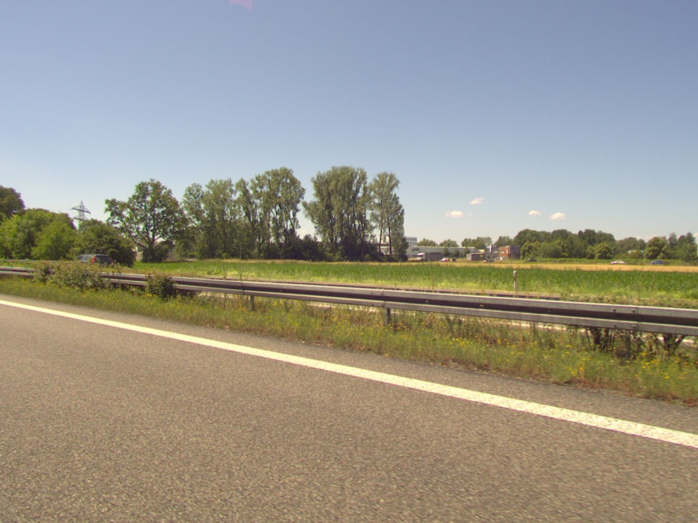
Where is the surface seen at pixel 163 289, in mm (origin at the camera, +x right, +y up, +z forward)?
(-4861, -703, 13990)

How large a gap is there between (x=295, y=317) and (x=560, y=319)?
5.72m

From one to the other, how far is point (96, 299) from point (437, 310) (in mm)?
10348

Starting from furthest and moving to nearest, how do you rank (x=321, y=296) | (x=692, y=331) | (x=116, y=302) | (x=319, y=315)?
(x=116, y=302) > (x=319, y=315) > (x=321, y=296) > (x=692, y=331)

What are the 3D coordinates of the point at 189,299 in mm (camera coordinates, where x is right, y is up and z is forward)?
(-4308, -977, 14351)

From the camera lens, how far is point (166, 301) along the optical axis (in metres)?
14.0

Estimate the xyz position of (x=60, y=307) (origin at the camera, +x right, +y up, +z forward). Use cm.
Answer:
(-747, -114, 1384)

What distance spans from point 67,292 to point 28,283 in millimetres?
6074

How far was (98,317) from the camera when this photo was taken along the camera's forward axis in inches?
460

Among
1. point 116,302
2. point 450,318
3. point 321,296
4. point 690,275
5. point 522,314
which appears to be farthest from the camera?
point 690,275

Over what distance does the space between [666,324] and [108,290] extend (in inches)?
597

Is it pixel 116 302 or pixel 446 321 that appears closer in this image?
pixel 446 321

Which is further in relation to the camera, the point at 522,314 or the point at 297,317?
the point at 297,317

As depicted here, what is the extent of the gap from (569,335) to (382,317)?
344 centimetres

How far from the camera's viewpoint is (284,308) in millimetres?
11446

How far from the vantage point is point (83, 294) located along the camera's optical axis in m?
15.7

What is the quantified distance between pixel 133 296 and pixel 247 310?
204 inches

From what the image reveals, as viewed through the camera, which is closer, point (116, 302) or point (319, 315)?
point (319, 315)

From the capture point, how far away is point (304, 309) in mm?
11088

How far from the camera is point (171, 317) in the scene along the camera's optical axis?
37.4 feet

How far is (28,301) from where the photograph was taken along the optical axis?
15.5 metres

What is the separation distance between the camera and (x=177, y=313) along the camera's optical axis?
38.5ft

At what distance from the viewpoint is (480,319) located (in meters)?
8.10
